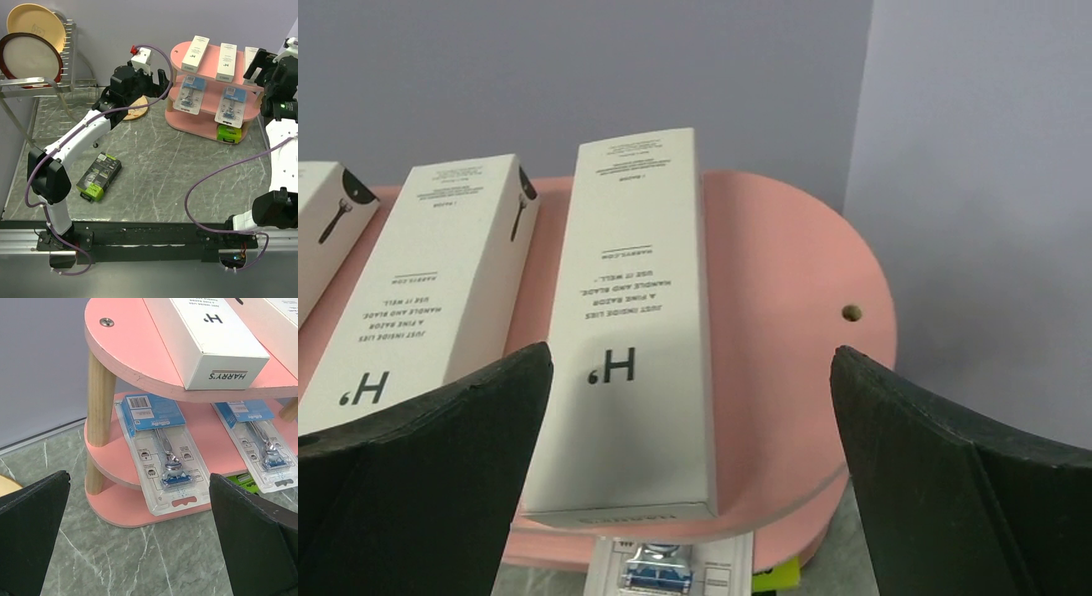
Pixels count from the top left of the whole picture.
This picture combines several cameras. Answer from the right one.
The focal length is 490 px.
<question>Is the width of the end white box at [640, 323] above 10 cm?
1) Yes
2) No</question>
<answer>2) No</answer>
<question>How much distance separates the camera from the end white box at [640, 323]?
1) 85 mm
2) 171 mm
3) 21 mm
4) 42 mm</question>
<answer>2) 171 mm</answer>
